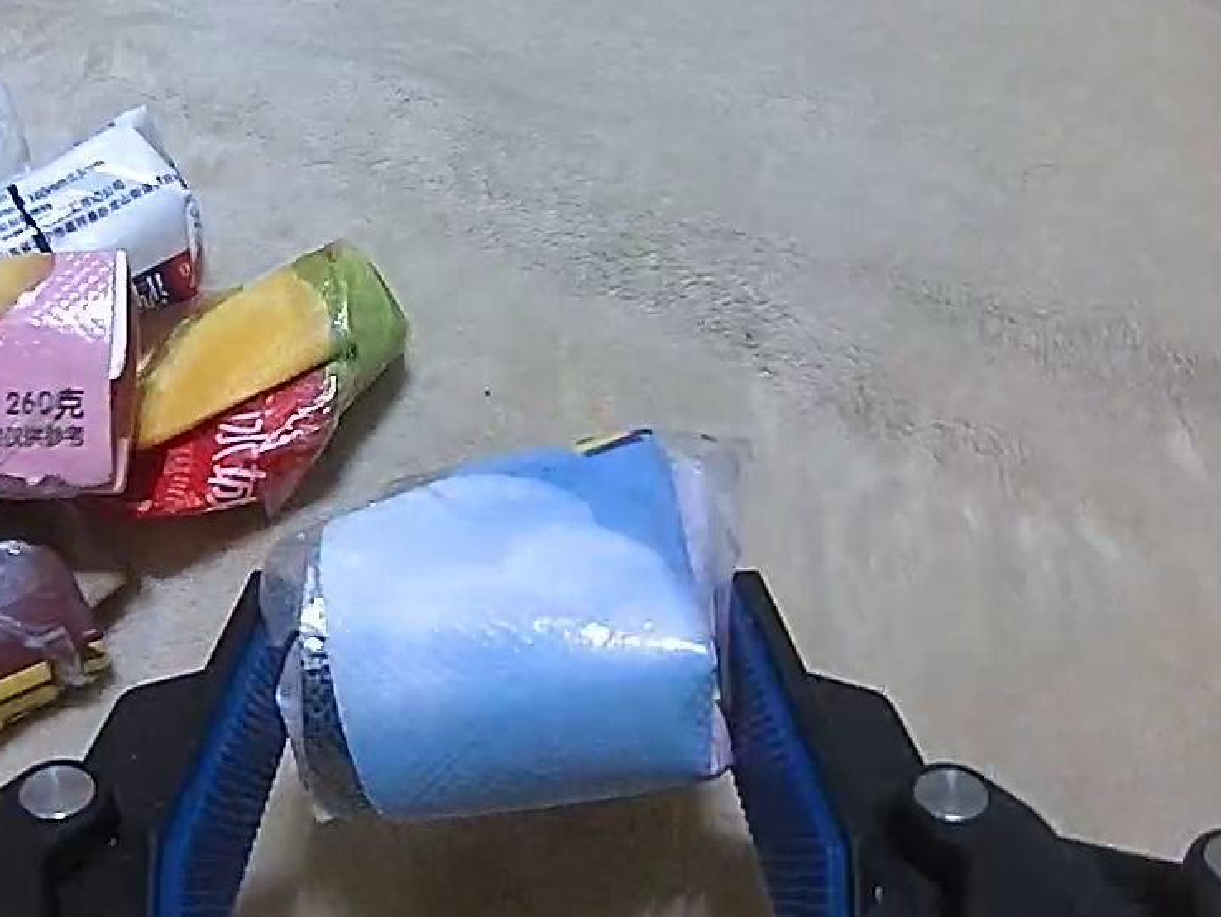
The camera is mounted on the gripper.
Give your best guess for how wide the blue packet is. Measure in centimetres. Digits only.
4.6

